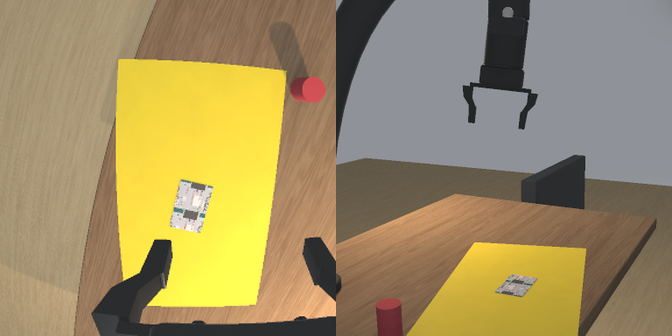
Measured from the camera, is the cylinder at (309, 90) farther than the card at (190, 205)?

no

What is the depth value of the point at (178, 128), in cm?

44.4

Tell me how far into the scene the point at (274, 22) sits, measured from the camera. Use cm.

39.1

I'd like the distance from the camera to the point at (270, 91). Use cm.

42.0

